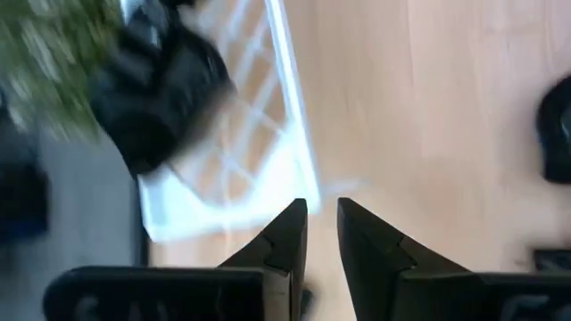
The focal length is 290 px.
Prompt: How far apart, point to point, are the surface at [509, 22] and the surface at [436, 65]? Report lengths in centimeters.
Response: ~6.3 cm

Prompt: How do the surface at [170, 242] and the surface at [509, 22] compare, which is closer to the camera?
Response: That's the surface at [509, 22].

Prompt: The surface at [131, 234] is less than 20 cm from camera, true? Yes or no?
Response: No.

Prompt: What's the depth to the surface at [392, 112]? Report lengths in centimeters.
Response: It's roughly 28.2 cm from the lens.

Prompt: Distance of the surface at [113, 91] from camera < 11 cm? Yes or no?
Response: No.

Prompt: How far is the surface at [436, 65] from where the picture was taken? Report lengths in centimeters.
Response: 26.7 cm from the camera.

